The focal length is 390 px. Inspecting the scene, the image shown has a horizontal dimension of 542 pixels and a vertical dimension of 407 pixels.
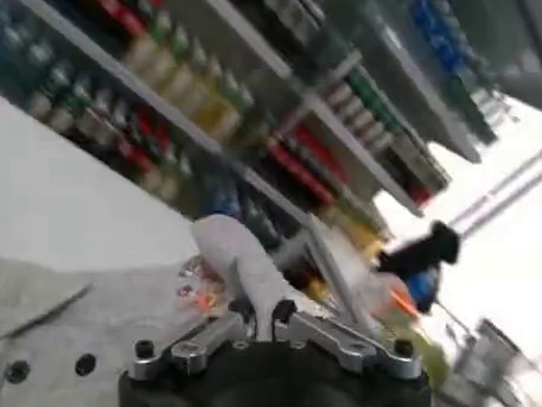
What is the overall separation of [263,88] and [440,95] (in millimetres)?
771

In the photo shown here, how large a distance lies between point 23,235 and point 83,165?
17.8 cm

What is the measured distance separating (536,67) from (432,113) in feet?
1.530

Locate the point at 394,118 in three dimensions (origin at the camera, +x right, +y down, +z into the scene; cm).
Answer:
(48.5, -33.8, 160.2)

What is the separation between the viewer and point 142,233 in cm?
51.2

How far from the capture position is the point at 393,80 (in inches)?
68.24

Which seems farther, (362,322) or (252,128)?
(252,128)

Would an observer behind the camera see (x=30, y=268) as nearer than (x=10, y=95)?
Yes

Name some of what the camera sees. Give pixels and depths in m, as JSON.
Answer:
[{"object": "shirt", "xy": [61, 324], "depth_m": 0.316}]

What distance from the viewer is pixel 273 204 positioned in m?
1.816

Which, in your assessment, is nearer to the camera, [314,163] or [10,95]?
[10,95]

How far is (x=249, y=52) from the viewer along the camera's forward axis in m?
1.577

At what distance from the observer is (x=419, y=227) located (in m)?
2.196

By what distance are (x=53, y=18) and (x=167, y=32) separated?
1.053 feet

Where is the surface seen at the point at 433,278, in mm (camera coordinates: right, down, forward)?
(536, 249, 1340)

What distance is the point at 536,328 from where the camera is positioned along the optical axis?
2.958 meters

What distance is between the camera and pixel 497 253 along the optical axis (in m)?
3.095

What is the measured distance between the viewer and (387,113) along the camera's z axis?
1.581m
